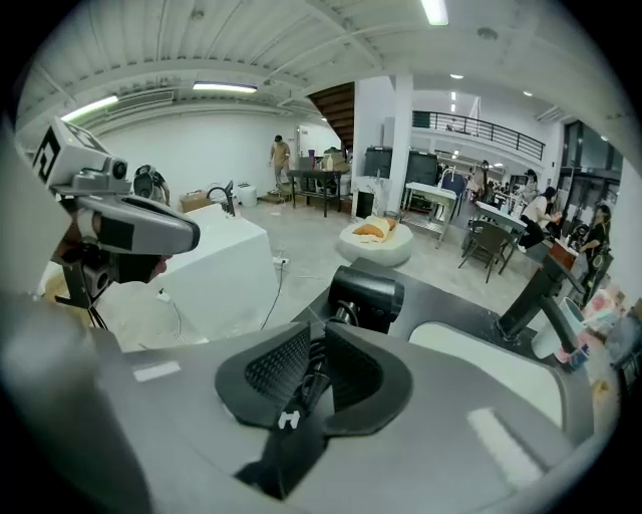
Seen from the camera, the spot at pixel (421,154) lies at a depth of 75.8 inches.
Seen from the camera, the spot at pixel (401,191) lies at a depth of 88.5 inches.
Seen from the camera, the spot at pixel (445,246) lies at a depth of 76.0 inches.
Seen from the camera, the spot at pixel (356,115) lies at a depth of 87.3 inches.
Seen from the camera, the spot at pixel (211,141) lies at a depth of 104.4 inches.
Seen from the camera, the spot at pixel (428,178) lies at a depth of 80.0 inches.
